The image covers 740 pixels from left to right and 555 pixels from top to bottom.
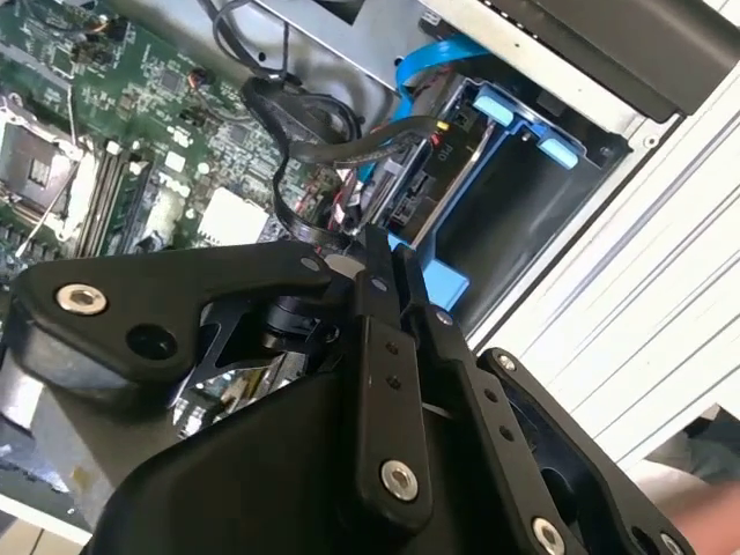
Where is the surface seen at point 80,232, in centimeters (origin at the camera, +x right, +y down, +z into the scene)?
(-23.8, -3.5, 37.5)

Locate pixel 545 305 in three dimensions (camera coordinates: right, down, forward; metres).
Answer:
(0.150, 0.026, 0.387)

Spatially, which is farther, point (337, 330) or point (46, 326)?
point (337, 330)

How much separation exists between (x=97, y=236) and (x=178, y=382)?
1.146 ft

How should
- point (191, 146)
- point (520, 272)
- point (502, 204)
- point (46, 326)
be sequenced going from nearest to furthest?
point (46, 326) < point (520, 272) < point (502, 204) < point (191, 146)

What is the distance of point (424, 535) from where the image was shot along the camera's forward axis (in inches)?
2.61

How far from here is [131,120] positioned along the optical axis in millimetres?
339

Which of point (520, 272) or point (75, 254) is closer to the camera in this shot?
point (520, 272)

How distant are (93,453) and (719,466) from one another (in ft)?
2.837

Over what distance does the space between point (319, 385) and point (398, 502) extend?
29mm

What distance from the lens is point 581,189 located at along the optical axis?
19.8 centimetres

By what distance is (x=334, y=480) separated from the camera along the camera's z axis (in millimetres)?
69

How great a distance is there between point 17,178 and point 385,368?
41.4cm

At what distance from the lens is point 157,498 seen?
0.055 meters

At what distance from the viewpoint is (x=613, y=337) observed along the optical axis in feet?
1.279

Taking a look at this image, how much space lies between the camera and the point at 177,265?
0.088 m

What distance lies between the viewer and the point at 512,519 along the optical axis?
0.066 m
